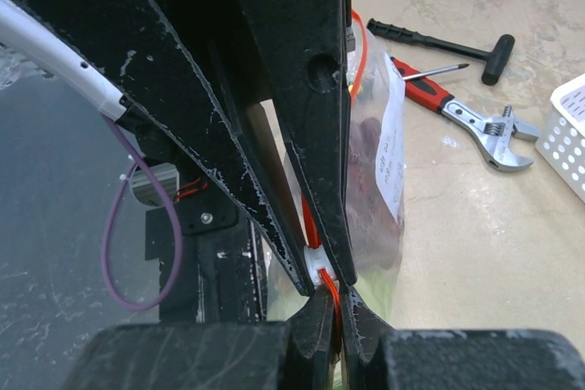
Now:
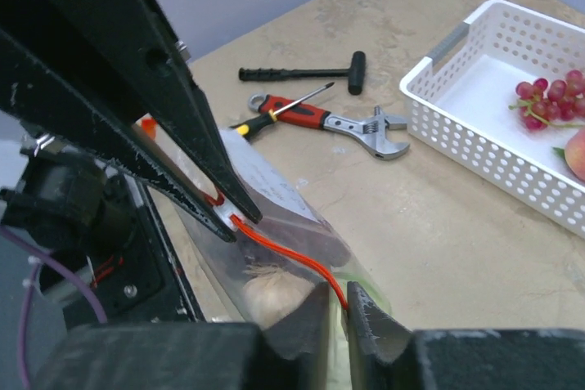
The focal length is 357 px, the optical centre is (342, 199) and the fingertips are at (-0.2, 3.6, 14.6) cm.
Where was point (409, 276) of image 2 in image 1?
[484, 307]
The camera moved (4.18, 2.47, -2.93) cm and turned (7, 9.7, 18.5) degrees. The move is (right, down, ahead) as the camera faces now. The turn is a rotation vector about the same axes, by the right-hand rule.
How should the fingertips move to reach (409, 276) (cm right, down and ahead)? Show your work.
Match in image 1: (484, 307)
Lens distortion: small
With the camera's turn undone = (484, 307) rotated by (-7, -9.7, -18.5) degrees = (455, 307)
Disparity in x = 455 - 409 = 46 px
Pixels from centre = 455 - 342 = 113 px
Depth = (focal length * move right - pixels from centre * move ahead) / disparity = (357 * 4.18 - 113 * (-2.93)) / 46 = (1492.26 - (-331.09)) / 46 = 1823.35 / 46 = 39.6 cm
Right of the camera = (x - centre x) * depth / focal length = (409 - 342) * 39.6 / 357 = 7.4 cm
Down from the camera = (y - centre y) * depth / focal length = (276 - 199) * 39.6 / 357 = 8.5 cm
From the fingertips = (right, down, depth) - fingertips = (7.4, 8.5, 39.6) - (-0.2, 3.6, 14.6) = (7.6, 4.9, 25.0) cm
Is that point where the fingertips would close? no
